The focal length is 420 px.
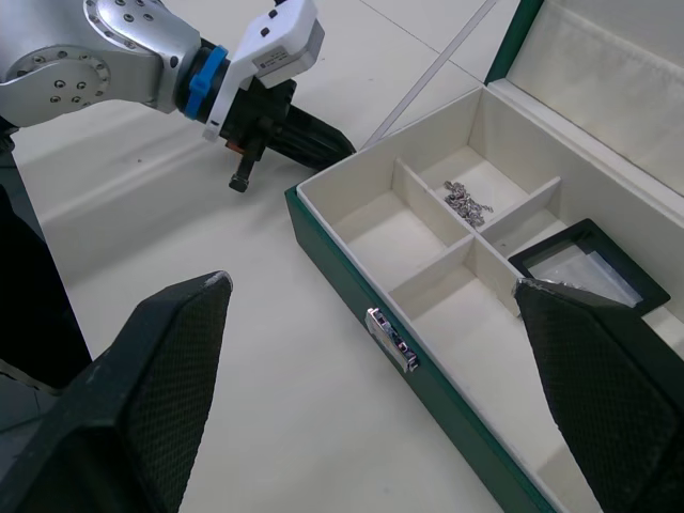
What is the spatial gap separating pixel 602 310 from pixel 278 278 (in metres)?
0.236

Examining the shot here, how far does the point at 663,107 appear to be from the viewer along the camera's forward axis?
0.238 m

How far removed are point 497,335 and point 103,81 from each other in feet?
0.937

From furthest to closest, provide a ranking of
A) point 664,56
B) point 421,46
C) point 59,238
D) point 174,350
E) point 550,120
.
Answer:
point 421,46
point 59,238
point 550,120
point 664,56
point 174,350

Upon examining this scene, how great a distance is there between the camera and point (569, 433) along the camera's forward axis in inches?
3.23

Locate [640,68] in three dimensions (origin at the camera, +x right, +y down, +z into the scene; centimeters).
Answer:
(17.2, -10.6, 24.0)

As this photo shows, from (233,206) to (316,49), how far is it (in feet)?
0.445

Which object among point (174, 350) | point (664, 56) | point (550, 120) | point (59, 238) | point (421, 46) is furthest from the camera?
point (421, 46)

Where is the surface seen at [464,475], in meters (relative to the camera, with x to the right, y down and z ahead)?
(0.065, 0.119, 0.223)

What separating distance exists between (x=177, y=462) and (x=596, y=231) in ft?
0.933

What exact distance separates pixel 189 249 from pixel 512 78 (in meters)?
0.268

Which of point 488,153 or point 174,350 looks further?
point 488,153

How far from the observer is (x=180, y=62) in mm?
260

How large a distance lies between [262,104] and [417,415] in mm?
218

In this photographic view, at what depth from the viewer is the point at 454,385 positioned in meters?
0.191

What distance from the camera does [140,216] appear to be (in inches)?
12.96

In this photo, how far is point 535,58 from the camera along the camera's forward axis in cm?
28.5

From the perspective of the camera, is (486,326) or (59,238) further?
(59,238)

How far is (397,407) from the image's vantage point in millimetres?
243

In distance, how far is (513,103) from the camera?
0.947ft

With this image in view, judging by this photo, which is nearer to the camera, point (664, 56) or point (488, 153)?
point (664, 56)

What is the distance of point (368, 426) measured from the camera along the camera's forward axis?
238 millimetres

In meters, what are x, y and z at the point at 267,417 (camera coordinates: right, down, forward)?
(-0.044, 0.096, 0.244)
